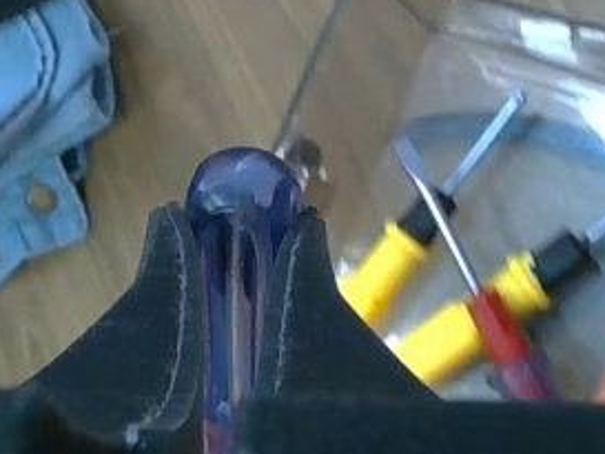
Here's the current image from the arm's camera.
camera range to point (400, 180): 34 cm
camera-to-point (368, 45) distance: 30 cm
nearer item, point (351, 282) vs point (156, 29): point (351, 282)
